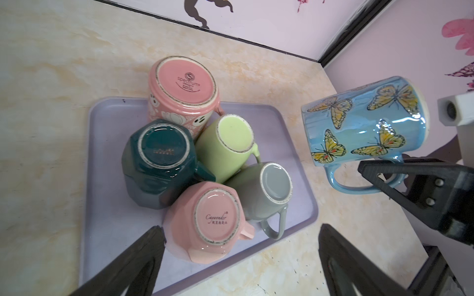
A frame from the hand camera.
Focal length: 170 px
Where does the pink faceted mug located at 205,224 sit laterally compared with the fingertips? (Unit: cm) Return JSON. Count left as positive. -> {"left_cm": 3.1}
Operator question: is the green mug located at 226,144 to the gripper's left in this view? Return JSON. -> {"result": true}
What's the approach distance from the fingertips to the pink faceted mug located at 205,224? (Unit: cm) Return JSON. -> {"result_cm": 4.0}
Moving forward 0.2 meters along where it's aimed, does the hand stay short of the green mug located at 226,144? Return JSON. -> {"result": false}
